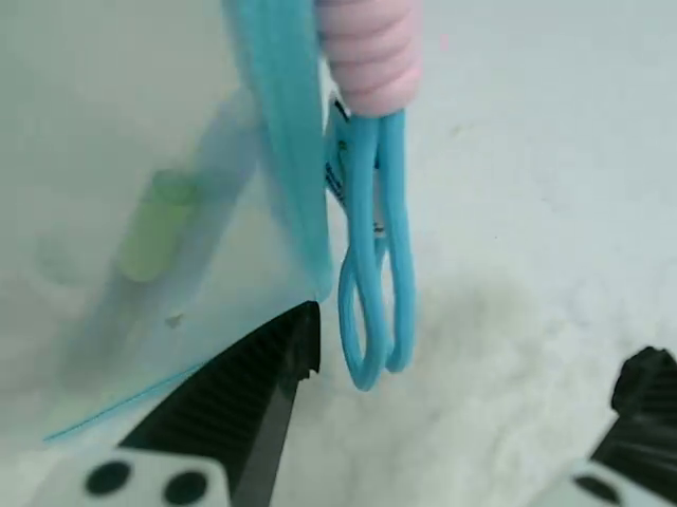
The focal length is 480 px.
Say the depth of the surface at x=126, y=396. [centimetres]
I'd say 20 cm.
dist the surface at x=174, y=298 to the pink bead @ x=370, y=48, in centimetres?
17 cm
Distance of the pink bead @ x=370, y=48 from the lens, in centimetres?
Around 9 cm.
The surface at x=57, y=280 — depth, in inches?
Roughly 9 in.
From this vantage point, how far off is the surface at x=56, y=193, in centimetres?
About 26 cm from the camera.
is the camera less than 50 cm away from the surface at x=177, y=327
Yes.
